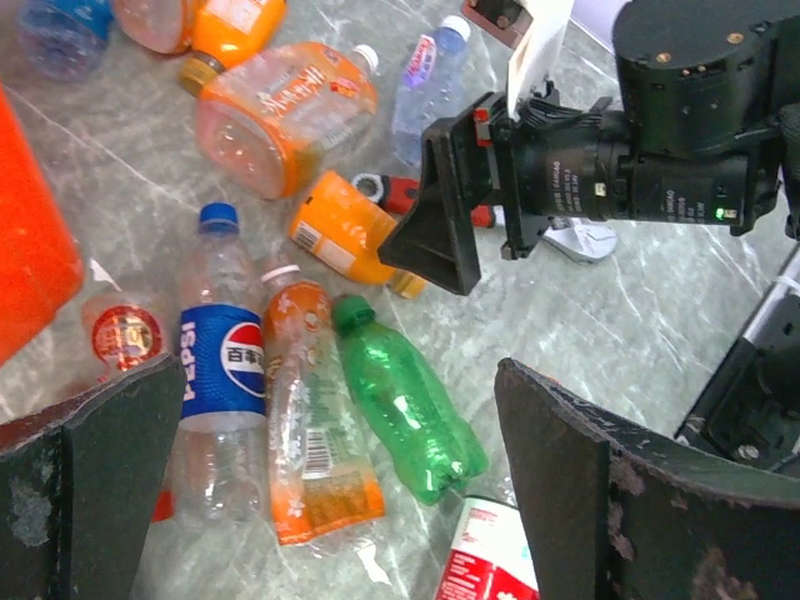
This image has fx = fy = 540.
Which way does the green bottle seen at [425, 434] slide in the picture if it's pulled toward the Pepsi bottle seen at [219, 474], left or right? left
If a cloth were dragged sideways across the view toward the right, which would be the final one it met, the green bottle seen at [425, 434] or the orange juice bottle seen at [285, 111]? the green bottle
